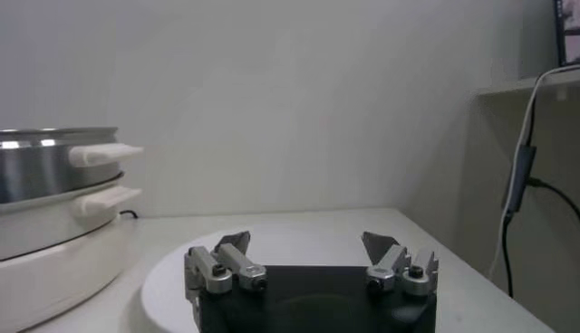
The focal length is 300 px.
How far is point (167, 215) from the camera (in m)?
0.733
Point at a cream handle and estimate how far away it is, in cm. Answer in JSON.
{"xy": [93, 155], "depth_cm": 34.5}
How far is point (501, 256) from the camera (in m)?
0.699
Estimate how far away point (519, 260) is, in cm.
78.4
